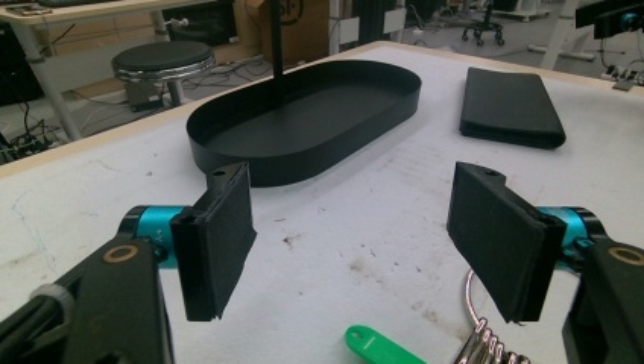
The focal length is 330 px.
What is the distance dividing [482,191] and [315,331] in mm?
124

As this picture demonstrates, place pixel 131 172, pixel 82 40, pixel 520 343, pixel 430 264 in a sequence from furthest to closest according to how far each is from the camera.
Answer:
1. pixel 82 40
2. pixel 131 172
3. pixel 430 264
4. pixel 520 343

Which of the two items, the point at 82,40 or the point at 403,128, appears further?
the point at 82,40

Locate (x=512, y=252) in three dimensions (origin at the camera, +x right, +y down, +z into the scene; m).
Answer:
(0.045, 0.017, 0.077)

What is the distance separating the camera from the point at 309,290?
0.196m

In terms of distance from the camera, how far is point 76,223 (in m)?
0.246

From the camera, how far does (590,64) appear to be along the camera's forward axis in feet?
8.222

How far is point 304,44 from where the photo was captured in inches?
103.11

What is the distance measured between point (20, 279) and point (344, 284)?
0.663 feet

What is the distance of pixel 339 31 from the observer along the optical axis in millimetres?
2167

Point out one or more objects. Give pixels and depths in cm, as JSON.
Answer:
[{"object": "tray", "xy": [304, 120], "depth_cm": 38.4}, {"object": "green tag", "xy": [385, 348], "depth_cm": 16.2}]

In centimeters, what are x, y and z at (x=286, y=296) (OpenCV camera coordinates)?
(-2.1, 6.7, 19.3)

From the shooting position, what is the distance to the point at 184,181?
0.943 ft

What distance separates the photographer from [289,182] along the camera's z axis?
281 millimetres

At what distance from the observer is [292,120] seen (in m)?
0.384

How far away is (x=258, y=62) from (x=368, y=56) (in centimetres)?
231.9

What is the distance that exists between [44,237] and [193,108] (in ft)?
0.765

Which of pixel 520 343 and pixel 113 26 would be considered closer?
pixel 520 343
